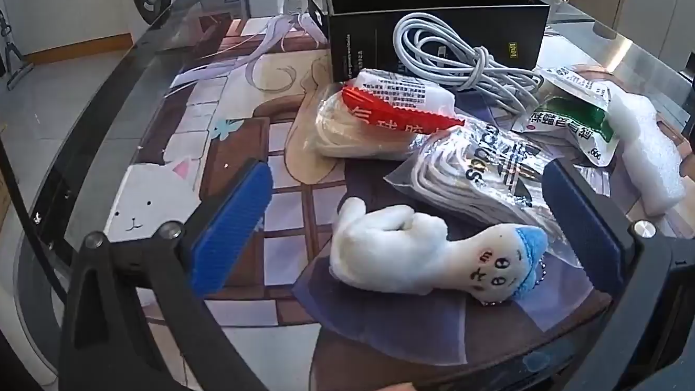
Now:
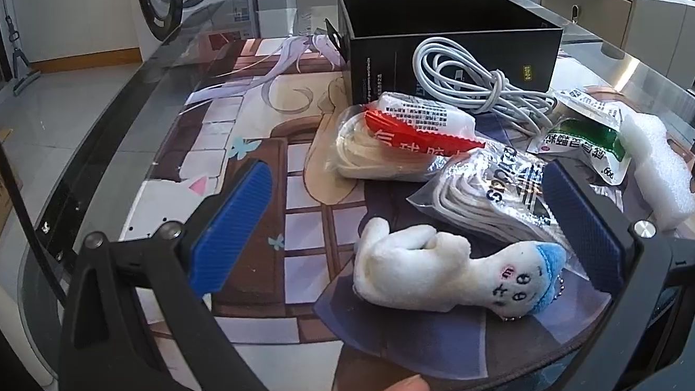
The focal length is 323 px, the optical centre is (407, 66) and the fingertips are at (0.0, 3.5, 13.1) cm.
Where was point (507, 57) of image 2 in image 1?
[492, 34]
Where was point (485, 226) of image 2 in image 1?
[465, 206]
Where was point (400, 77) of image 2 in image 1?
[381, 54]
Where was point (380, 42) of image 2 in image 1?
[361, 18]
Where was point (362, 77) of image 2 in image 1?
[343, 54]
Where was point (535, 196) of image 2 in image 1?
[517, 176]
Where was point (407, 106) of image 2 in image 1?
[384, 83]
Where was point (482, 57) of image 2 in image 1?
[465, 34]
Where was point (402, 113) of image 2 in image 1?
[379, 90]
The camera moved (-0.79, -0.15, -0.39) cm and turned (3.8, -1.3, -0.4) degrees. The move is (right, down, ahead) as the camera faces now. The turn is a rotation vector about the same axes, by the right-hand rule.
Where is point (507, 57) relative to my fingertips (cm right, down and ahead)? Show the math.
Same point in image 1: (492, 34)
Lens distortion: small
Without the rotation = (492, 34) rotated by (-3.8, 1.3, 0.4) degrees = (500, 56)
Disparity in x = 500 - 507 = -7 px, too small to triangulate
Depth by eye ~ 24.6 cm
Right of the camera ~ 7.8 cm
Down from the camera ~ -0.7 cm
From the fingertips = (right, down, depth) - fingertips = (7.8, -0.7, 24.6) - (0.0, 3.5, 13.1) = (7.8, -4.2, 11.5) cm
If I closed now, would that point be between the fingertips? no
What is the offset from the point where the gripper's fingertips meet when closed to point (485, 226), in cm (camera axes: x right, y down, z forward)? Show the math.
Same point in image 1: (465, 206)
Lens distortion: too large to triangulate
Depth by eye ~ 14.0 cm
Right of the camera ~ 3.8 cm
Down from the camera ~ 7.8 cm
From the fingertips = (right, down, depth) - fingertips = (3.8, 7.8, 14.0) - (0.0, 3.5, 13.1) = (3.8, 4.3, 0.9) cm
If I closed now, would that point be between the fingertips? no
